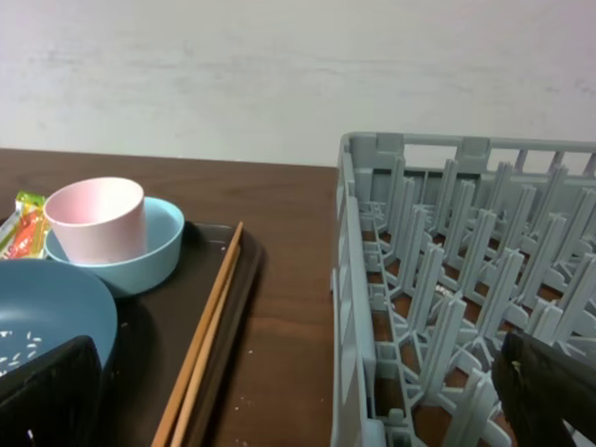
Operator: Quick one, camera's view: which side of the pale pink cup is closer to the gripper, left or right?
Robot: right
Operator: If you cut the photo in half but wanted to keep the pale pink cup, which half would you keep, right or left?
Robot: left
